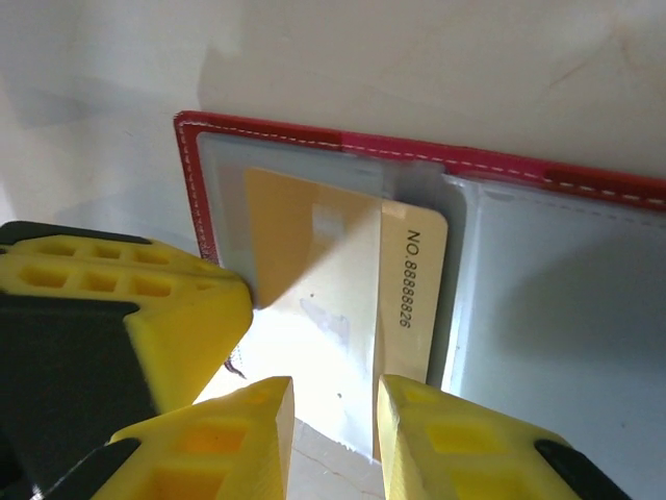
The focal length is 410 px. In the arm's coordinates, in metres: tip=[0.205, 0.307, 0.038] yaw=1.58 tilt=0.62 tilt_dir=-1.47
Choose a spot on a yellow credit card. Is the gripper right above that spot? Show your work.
Yellow credit card: pixel (311, 260)
Spot straight below the gripper: (372, 355)
Offset right in the picture: about -0.020 m
Offset up in the picture: about 0.021 m
Picture right, in the arm's axes = (cos(yaw), sin(yaw)) = (cos(1.58), sin(1.58)) = (-0.009, 1.000)
Picture up, in the arm's axes = (-sin(yaw), cos(yaw)) = (-1.000, -0.009)
Move = offset right * picture right + offset up * picture up = -0.020 * (-0.009, 1.000) + 0.021 * (-1.000, -0.009) = (-0.021, -0.020) m
Target = tip + move = (0.205, 0.307) + (-0.021, -0.020) = (0.184, 0.287) m
Length of the move = sqrt((-0.021)^2 + (-0.020)^2) = 0.029 m
Lined up (within 0.02 m)? 0.029 >= 0.02, so no
